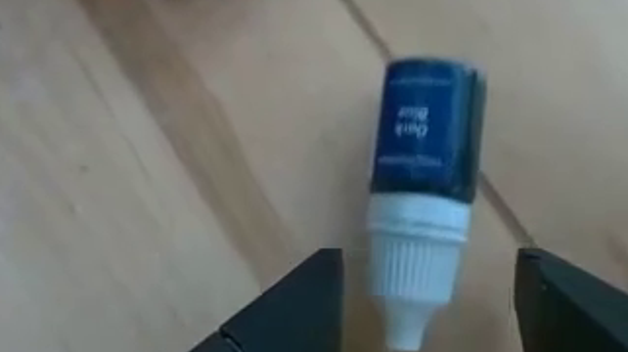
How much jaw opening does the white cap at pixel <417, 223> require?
Maybe 1.4 centimeters.

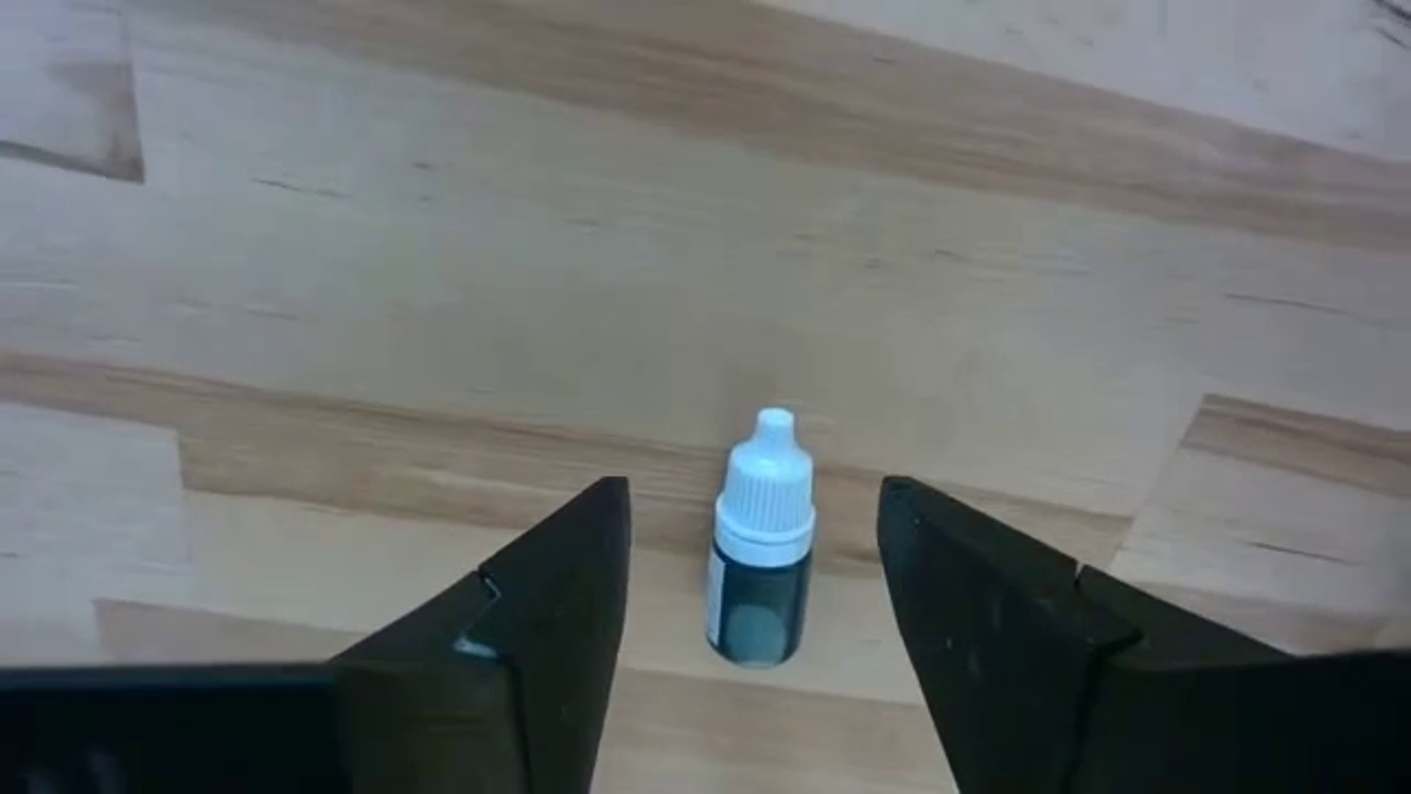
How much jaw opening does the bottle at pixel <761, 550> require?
Maybe 1.7 centimeters.

